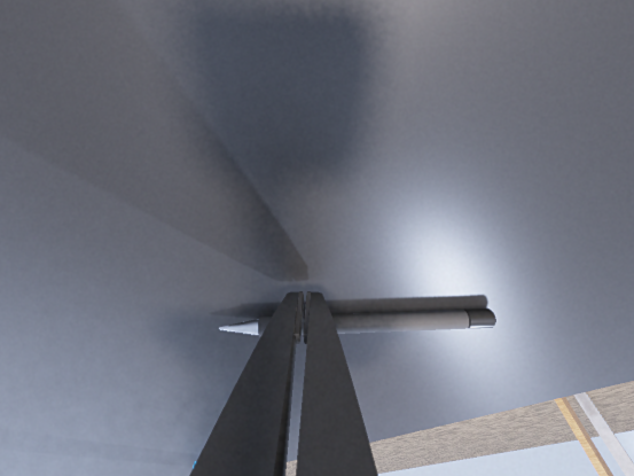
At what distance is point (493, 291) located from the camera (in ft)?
0.414

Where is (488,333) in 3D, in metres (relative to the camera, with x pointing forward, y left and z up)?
(0.152, -0.096, -0.053)

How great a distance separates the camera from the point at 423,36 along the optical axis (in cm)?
6.1

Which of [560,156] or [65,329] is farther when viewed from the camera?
[65,329]

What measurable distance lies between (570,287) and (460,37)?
0.412 ft

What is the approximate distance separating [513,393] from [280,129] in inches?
10.44

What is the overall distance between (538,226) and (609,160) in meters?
0.028

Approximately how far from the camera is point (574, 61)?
0.064m

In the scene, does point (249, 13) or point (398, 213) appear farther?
point (398, 213)

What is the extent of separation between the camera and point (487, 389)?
0.209 m

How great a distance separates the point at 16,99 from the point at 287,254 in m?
0.086

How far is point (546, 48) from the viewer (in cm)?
6.2

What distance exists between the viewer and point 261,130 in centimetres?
7.6

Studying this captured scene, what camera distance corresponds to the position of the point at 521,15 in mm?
58

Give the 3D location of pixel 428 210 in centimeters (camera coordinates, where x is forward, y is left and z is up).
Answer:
(9.4, -3.9, 1.0)

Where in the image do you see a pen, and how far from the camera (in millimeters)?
(390, 321), 130 millimeters

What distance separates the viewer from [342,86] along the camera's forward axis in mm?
68
